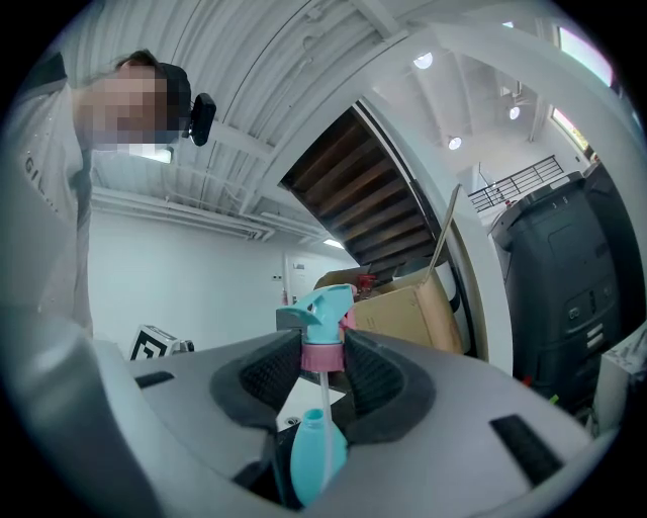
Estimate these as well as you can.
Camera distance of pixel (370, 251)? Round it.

Roughly 2.5m from the viewpoint.

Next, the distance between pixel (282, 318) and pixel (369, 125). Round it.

2.0m or so.

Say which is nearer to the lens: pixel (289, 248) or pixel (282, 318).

The nearer one is pixel (282, 318).

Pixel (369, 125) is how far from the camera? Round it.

1.2m.

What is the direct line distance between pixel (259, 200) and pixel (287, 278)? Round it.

Just about 1.5m.

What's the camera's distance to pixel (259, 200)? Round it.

It's roughly 2.2m from the lens.

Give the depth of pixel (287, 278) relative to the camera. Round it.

Somewhere near 3.0m.

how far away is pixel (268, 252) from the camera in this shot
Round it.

Roughly 2.9m.

